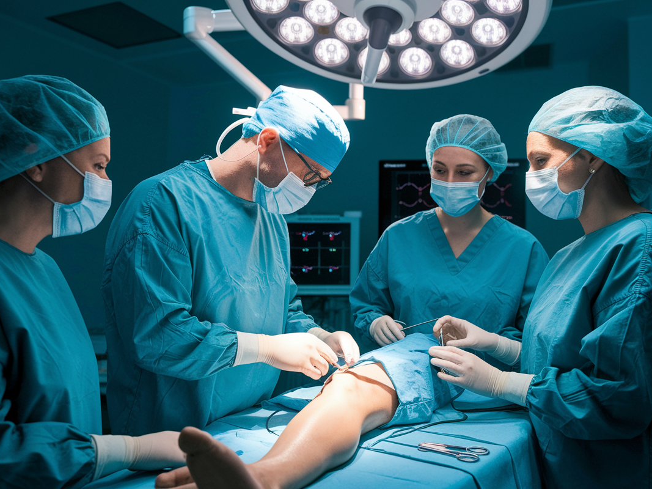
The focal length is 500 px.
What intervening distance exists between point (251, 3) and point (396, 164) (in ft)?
9.18

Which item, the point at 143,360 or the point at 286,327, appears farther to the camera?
the point at 286,327

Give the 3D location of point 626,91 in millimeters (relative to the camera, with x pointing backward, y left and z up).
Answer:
(-3567, -2084, 1062)

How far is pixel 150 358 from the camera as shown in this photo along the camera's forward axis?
3.79 feet

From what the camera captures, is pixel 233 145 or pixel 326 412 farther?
pixel 233 145

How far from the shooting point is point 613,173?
1394 mm

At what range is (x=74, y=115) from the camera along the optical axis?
1033mm

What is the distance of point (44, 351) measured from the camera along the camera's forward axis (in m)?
0.90

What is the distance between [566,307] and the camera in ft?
4.37

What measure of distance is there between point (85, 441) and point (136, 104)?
14.7 ft

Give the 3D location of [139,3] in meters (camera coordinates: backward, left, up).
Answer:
(-3.43, 1.29, 1.66)

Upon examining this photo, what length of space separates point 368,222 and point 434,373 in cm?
299

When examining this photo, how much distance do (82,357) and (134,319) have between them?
0.16 metres

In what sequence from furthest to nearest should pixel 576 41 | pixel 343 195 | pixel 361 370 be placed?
pixel 343 195 → pixel 576 41 → pixel 361 370

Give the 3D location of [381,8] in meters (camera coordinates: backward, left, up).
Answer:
(-1.03, -0.11, 0.48)

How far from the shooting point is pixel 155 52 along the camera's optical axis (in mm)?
4376

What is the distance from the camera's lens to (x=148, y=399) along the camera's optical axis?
1267mm

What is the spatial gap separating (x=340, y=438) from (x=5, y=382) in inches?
26.9

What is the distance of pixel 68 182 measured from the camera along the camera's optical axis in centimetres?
105

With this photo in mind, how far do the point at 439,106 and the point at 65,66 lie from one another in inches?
125

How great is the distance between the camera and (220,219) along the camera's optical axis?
1406 millimetres

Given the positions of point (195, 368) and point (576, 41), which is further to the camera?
point (576, 41)

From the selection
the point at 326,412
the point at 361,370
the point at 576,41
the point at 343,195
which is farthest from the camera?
the point at 343,195
